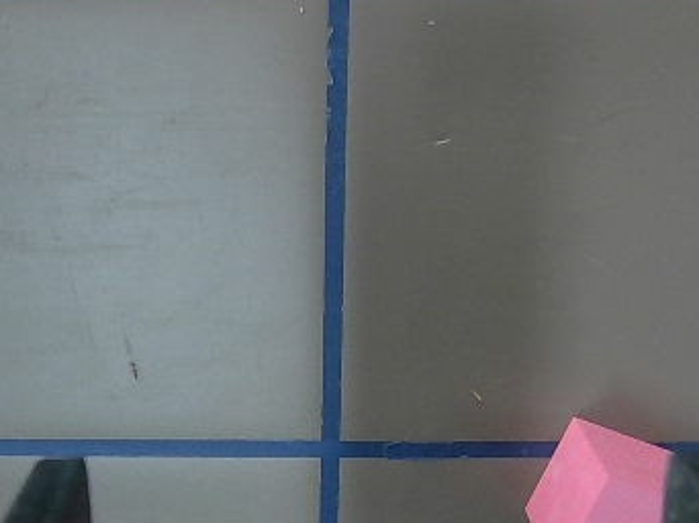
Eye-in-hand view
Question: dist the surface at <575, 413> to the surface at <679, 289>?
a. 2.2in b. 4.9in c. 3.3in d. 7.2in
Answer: c. 3.3in

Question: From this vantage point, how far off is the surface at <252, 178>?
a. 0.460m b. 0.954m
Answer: a. 0.460m

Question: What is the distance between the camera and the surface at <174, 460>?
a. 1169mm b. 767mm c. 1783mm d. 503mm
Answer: d. 503mm

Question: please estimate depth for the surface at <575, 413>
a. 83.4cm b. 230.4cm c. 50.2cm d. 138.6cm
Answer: c. 50.2cm

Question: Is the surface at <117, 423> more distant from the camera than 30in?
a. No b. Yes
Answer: a. No

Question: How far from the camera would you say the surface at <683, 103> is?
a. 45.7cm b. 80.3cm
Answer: a. 45.7cm

